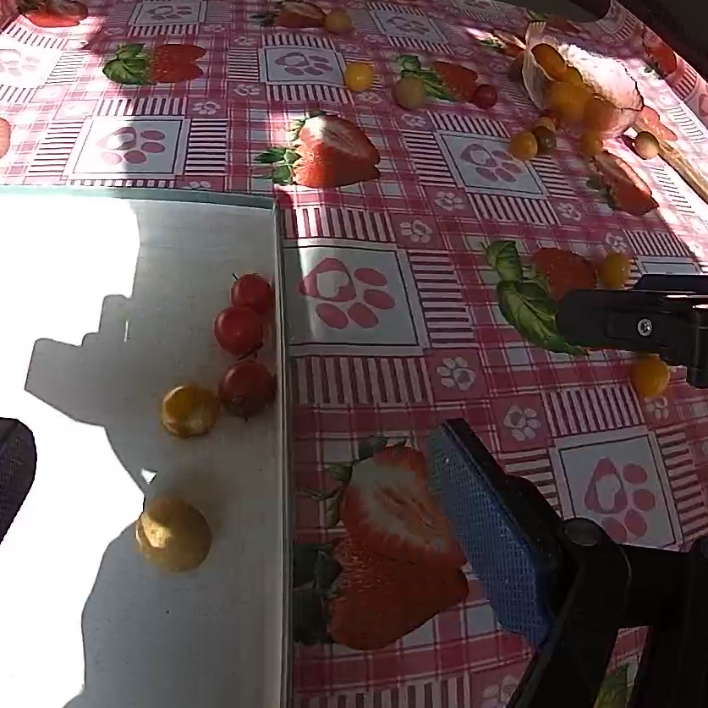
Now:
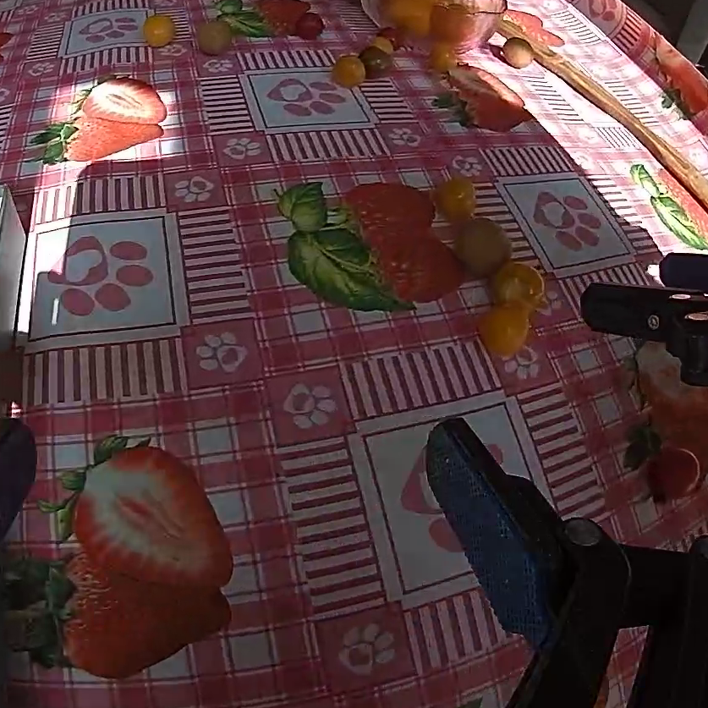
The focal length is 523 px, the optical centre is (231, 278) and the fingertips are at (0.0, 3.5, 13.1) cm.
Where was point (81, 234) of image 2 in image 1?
[326, 255]
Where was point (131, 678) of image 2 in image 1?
[385, 649]
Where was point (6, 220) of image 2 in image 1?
[277, 232]
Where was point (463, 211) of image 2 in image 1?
[619, 282]
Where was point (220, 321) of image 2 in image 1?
[453, 347]
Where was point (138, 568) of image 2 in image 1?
[397, 550]
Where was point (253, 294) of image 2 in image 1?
[475, 328]
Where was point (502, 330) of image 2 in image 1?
[648, 379]
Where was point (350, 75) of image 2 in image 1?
[525, 150]
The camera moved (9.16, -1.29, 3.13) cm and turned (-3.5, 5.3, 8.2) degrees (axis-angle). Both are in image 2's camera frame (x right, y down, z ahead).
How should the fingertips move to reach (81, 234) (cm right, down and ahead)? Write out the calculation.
Same point in image 1: (326, 255)
Lens distortion: small
Without the rotation = (326, 255) rotated by (3.5, -5.3, -8.2) degrees = (271, 214)
Disparity in x = 271 - 81 = 190 px
Pixels from centre = 271 - 231 = 40 px
Depth = (focal length * move right - pixels from centre * move ahead) / disparity = (523 * 9.16 - 40 * 3.13) / 190 = (4790.68 - 125.2) / 190 = 4665.48 / 190 = 24.6 cm
Right of the camera ≈ -7.2 cm
Down from the camera ≈ -2.1 cm
From the fingertips = (right, down, depth) - fingertips = (-7.2, -2.1, 24.6) - (0.0, 3.5, 13.1) = (-7.2, -5.6, 11.5) cm
Between the fingers? no
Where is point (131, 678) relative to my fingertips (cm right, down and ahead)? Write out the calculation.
Same point in image 1: (385, 649)
Lens distortion: too large to triangulate
Depth ≈ 13.0 cm
Right of the camera ≈ -3.2 cm
Down from the camera ≈ 12.9 cm
From the fingertips = (right, down, depth) - fingertips = (-3.2, 12.9, 13.0) - (0.0, 3.5, 13.1) = (-3.2, 9.4, -0.1) cm
Between the fingers? no
